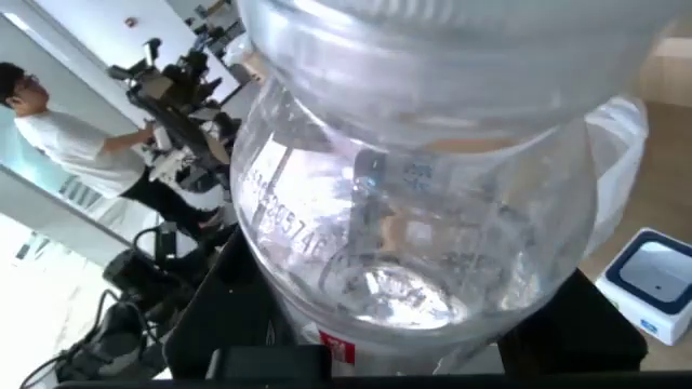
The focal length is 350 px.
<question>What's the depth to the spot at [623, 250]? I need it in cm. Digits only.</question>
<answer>52.2</answer>
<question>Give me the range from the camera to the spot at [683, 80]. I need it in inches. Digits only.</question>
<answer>21.5</answer>
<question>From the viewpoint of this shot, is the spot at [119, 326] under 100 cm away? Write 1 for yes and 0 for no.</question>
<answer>1</answer>
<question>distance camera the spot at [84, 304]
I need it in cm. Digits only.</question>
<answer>260.8</answer>
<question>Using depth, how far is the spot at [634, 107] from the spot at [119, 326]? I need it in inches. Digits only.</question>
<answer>33.4</answer>
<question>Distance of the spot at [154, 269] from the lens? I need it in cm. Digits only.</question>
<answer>55.2</answer>
